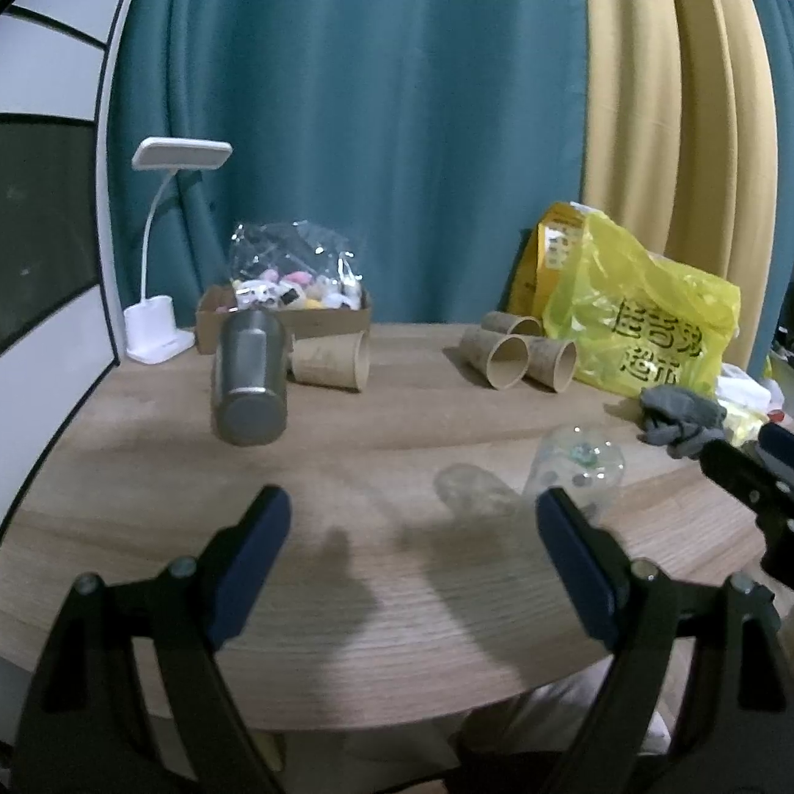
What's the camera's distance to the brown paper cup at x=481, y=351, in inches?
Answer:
19.1 in
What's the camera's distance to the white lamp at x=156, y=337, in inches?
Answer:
18.7 in
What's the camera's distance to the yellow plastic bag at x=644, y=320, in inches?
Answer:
19.4 in
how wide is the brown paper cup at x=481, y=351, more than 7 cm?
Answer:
yes
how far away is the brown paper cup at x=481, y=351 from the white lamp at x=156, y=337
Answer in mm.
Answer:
483 mm
